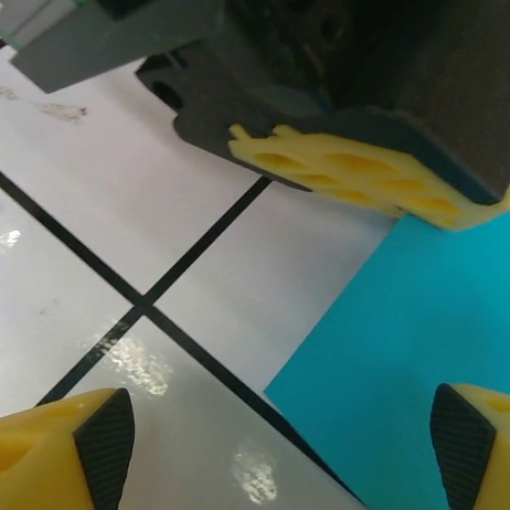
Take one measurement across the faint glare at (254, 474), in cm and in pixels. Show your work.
Physical size ≈ 1.0 cm
Endpoints: (239, 484), (273, 463)
Size in the image = √((273 − 239)² + (484 − 463)²) = 40 px
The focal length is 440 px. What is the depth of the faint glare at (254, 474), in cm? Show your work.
Depth = focal length × physical size ÷ size in the image = 440 × 1.0 ÷ 40 = 11.0 cm
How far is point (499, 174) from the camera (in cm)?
6.7
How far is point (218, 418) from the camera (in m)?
0.12
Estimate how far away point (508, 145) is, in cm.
6.6
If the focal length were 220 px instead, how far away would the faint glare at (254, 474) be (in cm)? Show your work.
Depth = focal length × physical size ÷ size in the image = 220 × 1.0 ÷ 40 = 5.5 cm
